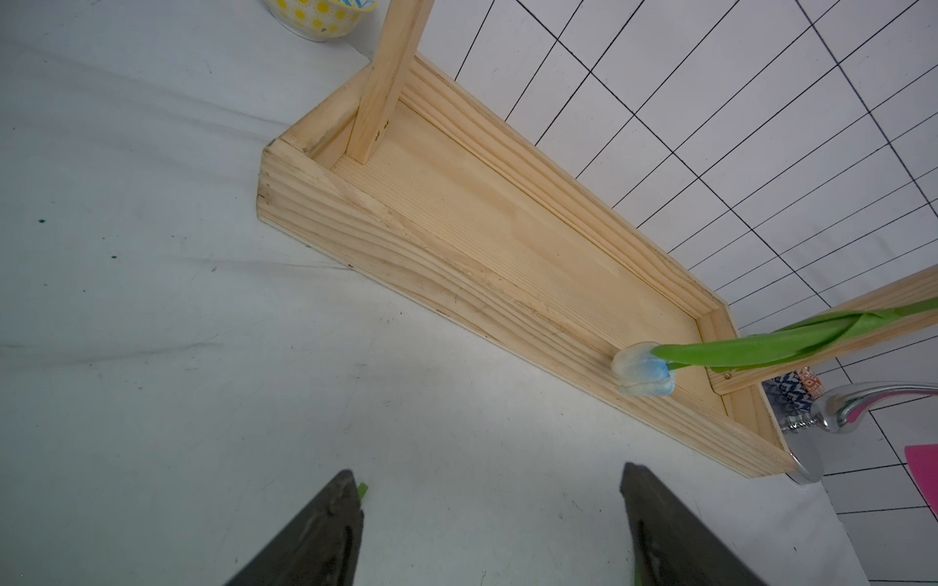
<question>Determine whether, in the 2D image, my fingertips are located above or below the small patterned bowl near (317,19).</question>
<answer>Below</answer>
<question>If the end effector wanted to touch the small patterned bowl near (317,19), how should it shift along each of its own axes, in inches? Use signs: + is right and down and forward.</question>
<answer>-5.8, -6.3, 12.1</answer>
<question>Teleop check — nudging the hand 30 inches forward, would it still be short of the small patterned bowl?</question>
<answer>No</answer>
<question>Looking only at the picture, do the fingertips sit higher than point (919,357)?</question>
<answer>No</answer>
